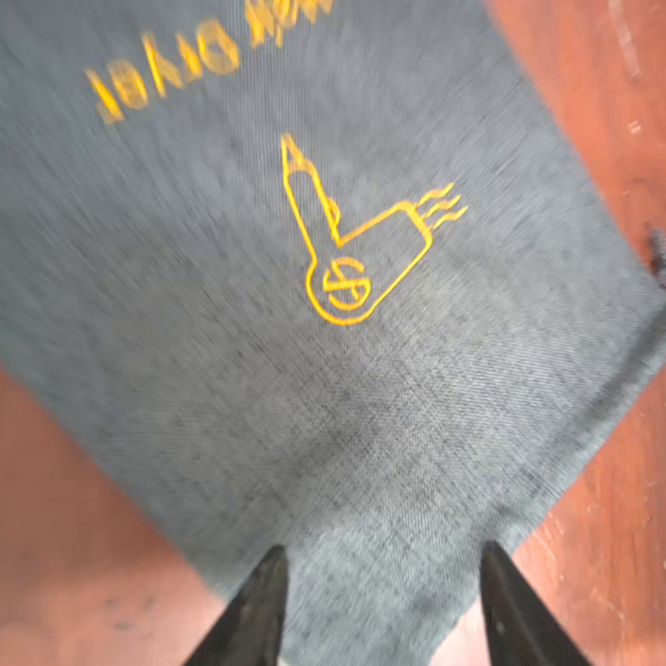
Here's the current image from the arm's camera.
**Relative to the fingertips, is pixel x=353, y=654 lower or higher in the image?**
lower

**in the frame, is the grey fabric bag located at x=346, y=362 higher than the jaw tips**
yes

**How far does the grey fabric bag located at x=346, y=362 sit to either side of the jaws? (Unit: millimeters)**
left: 15 millimeters

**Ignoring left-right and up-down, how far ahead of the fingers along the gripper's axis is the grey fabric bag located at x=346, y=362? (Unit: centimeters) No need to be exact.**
approximately 5 centimeters

